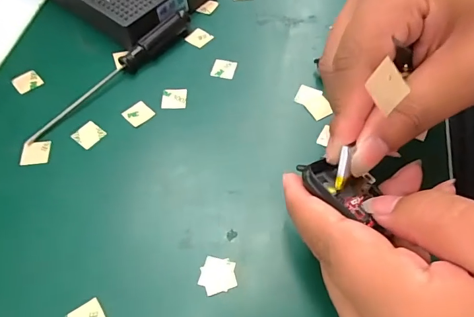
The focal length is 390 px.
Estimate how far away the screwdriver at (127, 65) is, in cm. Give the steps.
Edge pixels: (24, 145), (189, 15)
Real size across the line of sight ≈ 13.6 cm
Apparent size = sqrt((189 - 24)^2 + (145 - 15)^2) = 210 px
Distance = focal length * real size / apparent size = 390 * 13.6 / 210 = 25.3 cm
